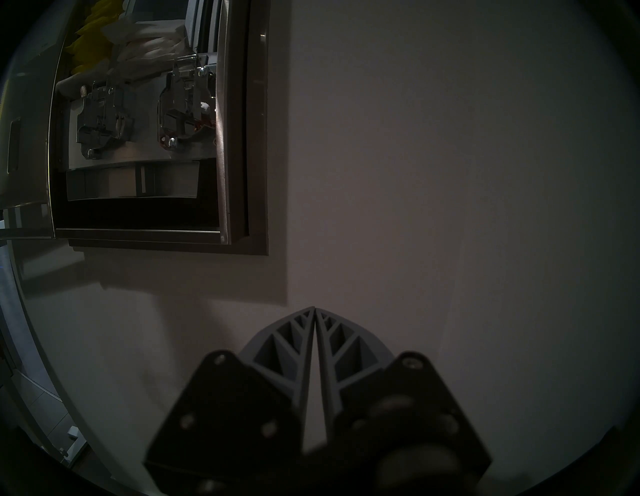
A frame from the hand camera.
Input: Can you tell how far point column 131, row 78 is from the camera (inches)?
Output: 9.2 inches
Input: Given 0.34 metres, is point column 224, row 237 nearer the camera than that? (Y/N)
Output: Y
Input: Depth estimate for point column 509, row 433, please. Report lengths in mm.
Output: 366 millimetres
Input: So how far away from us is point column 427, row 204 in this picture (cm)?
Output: 28.9 centimetres
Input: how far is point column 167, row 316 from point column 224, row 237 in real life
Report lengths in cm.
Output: 19.8 centimetres
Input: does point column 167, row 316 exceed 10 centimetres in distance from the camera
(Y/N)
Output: Y
